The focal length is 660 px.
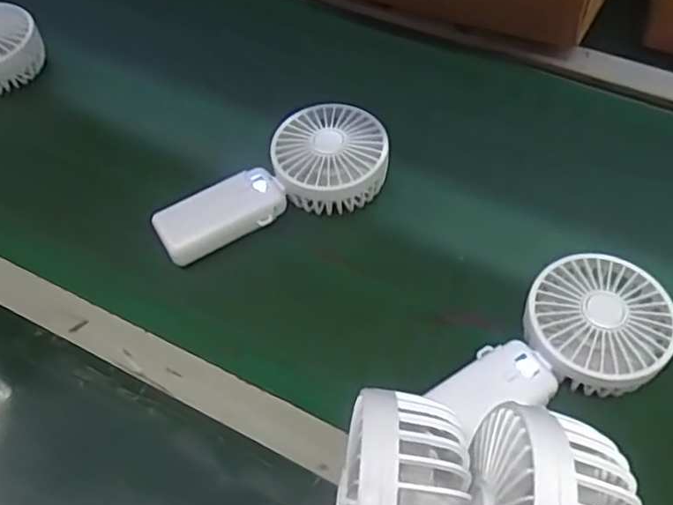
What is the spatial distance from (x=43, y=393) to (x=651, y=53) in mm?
587

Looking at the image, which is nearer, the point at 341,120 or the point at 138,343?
the point at 138,343

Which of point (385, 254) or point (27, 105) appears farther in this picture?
point (27, 105)

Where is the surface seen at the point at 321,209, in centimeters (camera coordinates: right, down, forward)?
(-1.1, -3.3, 49.8)

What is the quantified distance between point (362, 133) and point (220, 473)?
26.4cm

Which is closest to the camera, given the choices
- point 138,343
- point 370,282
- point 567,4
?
point 138,343

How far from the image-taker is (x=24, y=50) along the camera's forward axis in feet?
1.894

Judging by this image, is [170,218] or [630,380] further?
[170,218]

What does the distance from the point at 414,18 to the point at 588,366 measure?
0.395 m

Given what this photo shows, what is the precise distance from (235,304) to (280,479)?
0.138 meters

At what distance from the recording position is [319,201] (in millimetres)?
487

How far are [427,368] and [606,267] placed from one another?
13.5 centimetres

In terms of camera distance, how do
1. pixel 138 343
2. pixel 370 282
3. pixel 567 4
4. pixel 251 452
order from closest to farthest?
pixel 251 452 < pixel 138 343 < pixel 370 282 < pixel 567 4

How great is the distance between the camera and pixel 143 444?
385 mm

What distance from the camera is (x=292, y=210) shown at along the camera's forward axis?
19.54 inches

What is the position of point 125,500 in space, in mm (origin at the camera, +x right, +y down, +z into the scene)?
(-118, 138, 368)

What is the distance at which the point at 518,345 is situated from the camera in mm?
411

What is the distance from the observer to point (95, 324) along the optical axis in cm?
43.8

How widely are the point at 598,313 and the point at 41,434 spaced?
34.4 cm

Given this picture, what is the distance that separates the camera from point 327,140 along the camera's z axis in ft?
1.628

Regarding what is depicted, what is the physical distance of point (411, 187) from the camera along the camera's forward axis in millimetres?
515

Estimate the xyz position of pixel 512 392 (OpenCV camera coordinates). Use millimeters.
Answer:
(104, 83, 392)

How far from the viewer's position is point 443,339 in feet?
1.514
